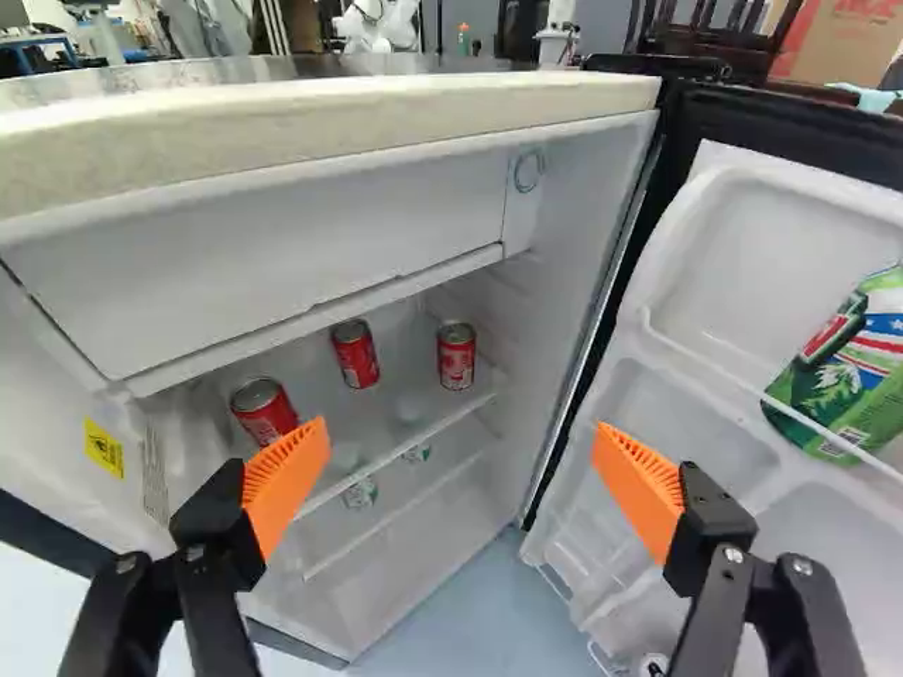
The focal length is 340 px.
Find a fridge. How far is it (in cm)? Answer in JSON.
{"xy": [261, 203], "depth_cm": 19.2}
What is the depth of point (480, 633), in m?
0.625
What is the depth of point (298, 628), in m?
0.381
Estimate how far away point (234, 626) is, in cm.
8.2
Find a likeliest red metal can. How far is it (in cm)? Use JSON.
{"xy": [456, 339], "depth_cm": 47.7}
